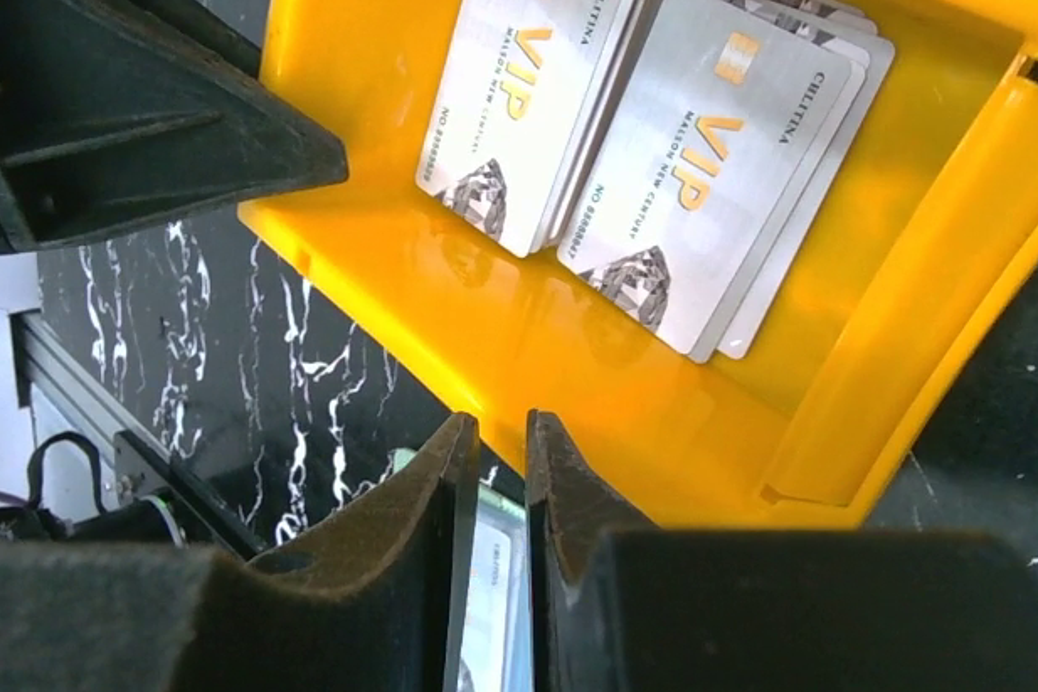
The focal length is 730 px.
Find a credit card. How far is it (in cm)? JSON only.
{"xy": [736, 88], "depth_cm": 18.3}
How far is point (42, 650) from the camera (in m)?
0.03
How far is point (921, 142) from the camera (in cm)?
16.2
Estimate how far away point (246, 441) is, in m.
0.41
